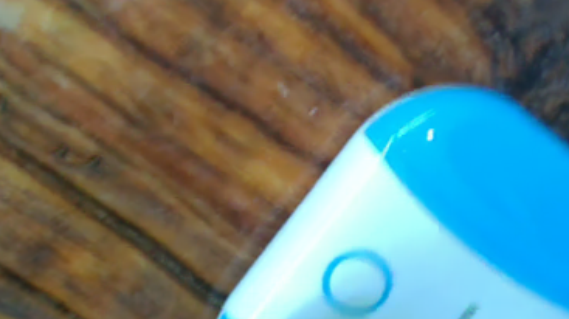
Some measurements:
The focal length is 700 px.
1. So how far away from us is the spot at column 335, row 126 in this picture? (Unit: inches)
10.6 in
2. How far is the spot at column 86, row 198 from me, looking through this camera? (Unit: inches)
10.5 in
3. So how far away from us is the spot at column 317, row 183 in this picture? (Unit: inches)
10.8 in
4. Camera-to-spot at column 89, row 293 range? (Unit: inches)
11.1 in
